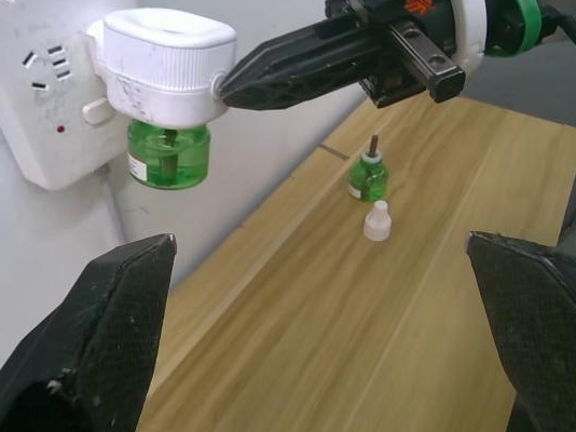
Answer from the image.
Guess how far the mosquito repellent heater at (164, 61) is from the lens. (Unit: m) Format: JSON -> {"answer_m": 0.171}
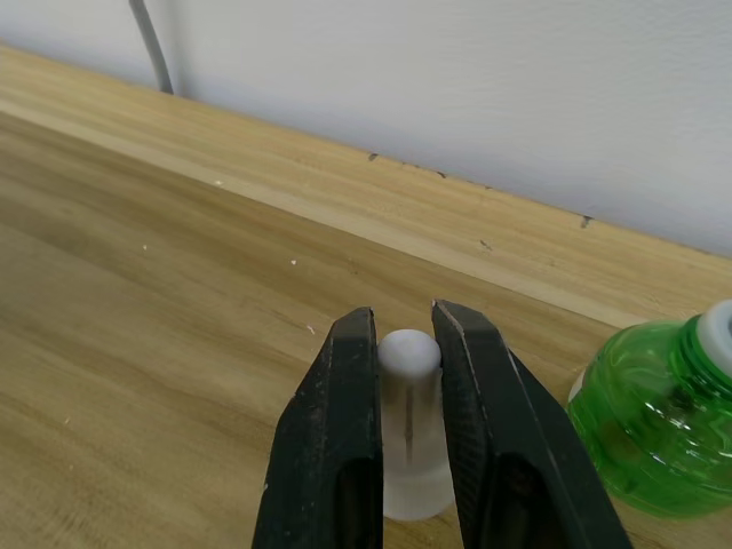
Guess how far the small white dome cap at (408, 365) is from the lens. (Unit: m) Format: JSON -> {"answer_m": 0.085}
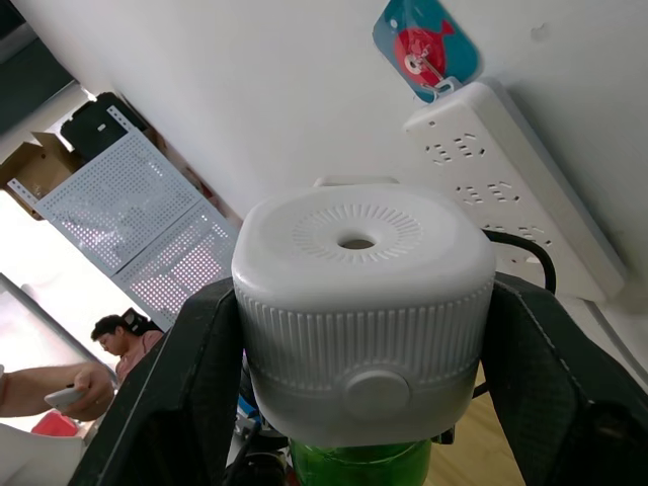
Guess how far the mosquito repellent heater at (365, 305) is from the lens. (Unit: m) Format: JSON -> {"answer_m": 0.071}
